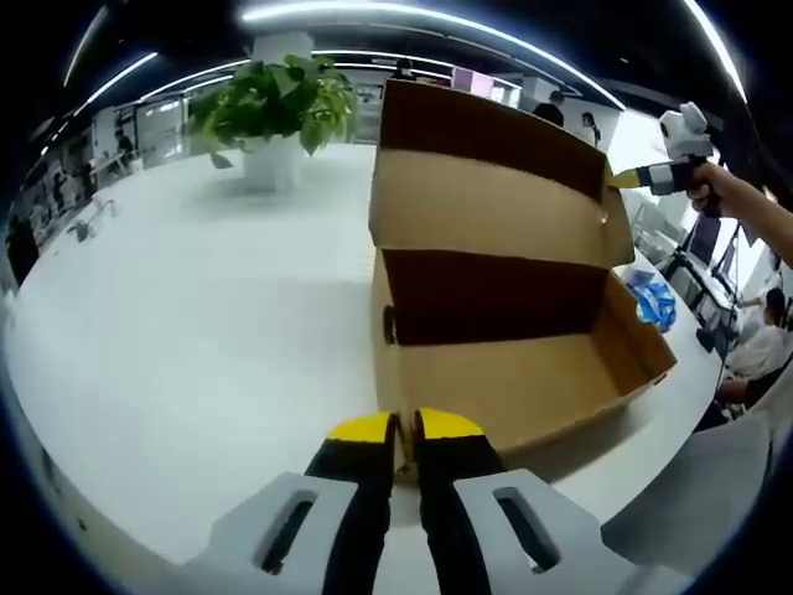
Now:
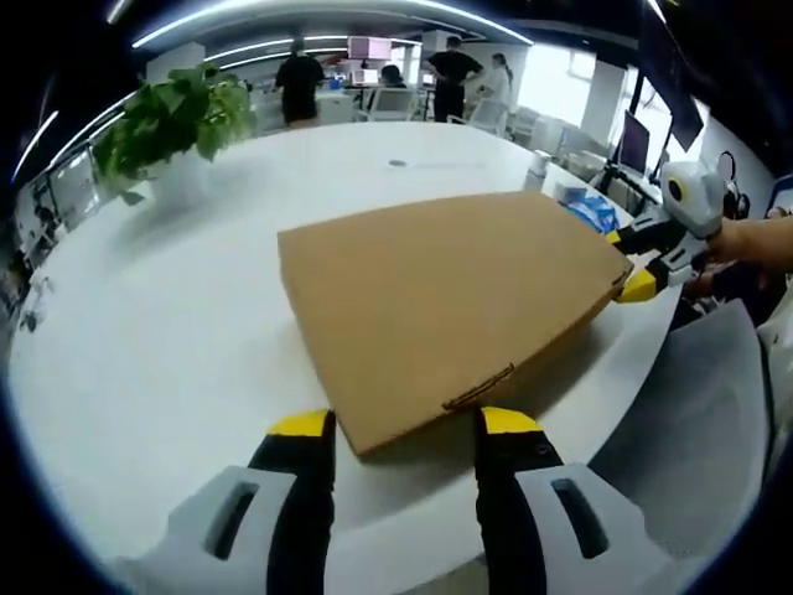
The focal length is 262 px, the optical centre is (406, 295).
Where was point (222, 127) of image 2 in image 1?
[326, 124]
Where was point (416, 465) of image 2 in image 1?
hidden
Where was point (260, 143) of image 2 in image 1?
[354, 149]
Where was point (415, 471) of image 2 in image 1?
hidden
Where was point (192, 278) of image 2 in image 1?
[265, 258]
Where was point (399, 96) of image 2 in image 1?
hidden
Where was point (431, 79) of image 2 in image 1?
hidden
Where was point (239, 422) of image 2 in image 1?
[276, 407]
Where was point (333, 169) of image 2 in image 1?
hidden
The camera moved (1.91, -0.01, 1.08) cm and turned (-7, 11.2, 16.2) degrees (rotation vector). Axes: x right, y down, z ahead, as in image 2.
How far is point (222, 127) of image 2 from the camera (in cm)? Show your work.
Same point in image 1: (326, 124)
Lens distortion: too large to triangulate
Depth by eye ≈ 31.4 cm
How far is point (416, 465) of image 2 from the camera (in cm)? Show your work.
Same point in image 1: hidden, so can't triangulate
Depth by eye ≈ 15.4 cm
